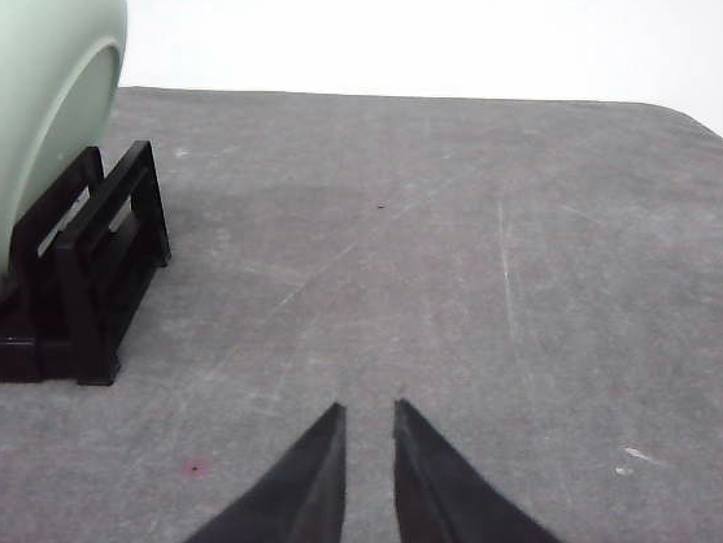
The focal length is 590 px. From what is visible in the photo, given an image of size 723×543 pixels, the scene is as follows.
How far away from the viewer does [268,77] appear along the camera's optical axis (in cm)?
68.6

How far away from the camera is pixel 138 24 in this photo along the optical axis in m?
0.65

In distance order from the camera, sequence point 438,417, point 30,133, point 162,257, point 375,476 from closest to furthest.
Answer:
point 30,133 → point 375,476 → point 438,417 → point 162,257

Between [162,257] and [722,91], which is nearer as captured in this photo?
[162,257]

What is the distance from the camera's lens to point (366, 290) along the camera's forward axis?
0.36 m

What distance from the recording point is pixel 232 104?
651mm

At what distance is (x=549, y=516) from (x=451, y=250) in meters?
0.21

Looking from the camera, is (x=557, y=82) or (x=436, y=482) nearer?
(x=436, y=482)

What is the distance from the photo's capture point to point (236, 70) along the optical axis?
682mm

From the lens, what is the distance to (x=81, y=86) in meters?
0.27

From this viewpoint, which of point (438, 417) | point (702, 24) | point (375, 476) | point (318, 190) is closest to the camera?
point (375, 476)

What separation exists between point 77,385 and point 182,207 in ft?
0.62

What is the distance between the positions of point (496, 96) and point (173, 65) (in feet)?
1.24

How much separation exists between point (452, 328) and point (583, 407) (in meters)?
0.08

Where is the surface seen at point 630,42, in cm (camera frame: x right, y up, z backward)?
(30.5, 26.0, -67.0)

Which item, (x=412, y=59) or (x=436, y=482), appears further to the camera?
(x=412, y=59)

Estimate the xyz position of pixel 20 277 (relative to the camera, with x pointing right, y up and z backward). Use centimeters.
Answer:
(-14.6, -0.3, -25.5)

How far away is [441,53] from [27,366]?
1.811ft

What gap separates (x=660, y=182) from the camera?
1.700ft

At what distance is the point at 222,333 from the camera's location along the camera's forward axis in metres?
0.32

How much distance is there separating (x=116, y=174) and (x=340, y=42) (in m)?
0.43

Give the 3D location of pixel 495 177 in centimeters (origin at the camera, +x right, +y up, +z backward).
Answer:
(11.7, 8.2, -51.4)

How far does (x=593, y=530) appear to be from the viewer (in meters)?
0.23
